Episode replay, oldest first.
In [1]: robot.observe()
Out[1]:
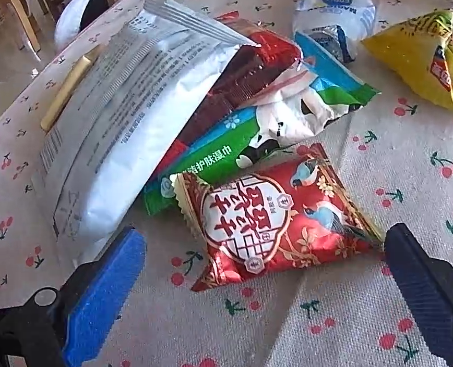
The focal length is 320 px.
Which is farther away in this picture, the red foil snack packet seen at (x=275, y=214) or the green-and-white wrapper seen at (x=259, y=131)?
the green-and-white wrapper
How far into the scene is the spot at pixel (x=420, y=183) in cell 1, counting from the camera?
123mm
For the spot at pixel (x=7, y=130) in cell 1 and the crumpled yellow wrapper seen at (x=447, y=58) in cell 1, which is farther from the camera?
the spot at pixel (x=7, y=130) in cell 1
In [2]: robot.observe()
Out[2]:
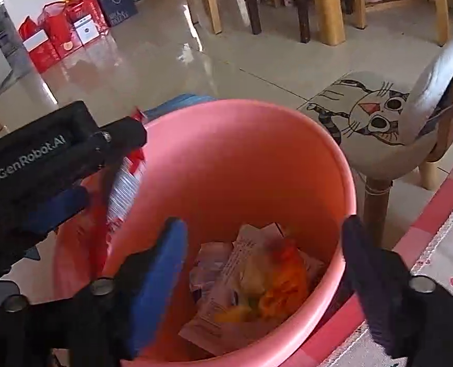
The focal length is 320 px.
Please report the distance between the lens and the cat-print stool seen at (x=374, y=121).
521mm
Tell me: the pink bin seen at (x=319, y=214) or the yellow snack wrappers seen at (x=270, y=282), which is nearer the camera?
the pink bin
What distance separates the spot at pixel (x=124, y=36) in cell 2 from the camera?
2270mm
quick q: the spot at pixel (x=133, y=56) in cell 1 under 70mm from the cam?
no
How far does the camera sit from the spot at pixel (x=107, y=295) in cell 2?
79mm
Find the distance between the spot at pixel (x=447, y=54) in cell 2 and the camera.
276mm
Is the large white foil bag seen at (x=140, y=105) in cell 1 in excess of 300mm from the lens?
no
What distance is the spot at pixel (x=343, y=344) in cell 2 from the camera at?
162mm
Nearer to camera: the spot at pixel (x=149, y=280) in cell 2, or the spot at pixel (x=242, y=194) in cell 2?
the spot at pixel (x=149, y=280) in cell 2
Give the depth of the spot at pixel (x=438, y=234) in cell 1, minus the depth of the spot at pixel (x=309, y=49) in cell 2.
-1153mm
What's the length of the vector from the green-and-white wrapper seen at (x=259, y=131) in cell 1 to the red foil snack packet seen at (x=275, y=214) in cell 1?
39mm
